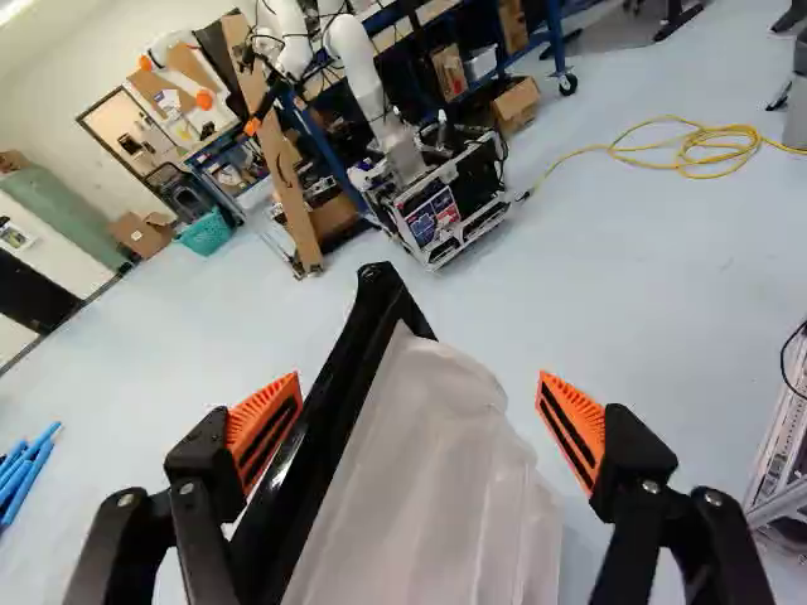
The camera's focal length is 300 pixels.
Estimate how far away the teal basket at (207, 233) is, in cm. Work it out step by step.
Real size ≈ 47.7 cm
Edge pixels: (190, 248), (224, 220)
Apparent size = √((224 − 190)² + (248 − 220)²) = 44 px
Depth = focal length × real size / apparent size = 300 × 47.7 / 44 = 325.2 cm
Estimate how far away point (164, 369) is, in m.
2.129
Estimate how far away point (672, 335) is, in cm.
89.0
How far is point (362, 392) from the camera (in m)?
0.208
